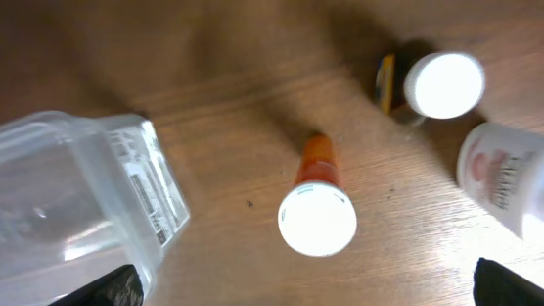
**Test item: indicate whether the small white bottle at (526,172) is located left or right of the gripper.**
right

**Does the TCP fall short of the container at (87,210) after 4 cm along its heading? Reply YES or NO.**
YES

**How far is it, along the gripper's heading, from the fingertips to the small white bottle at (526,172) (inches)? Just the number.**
3.5

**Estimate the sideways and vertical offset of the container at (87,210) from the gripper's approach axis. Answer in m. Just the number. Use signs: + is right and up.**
[-0.141, -0.045]

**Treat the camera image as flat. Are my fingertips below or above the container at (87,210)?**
below

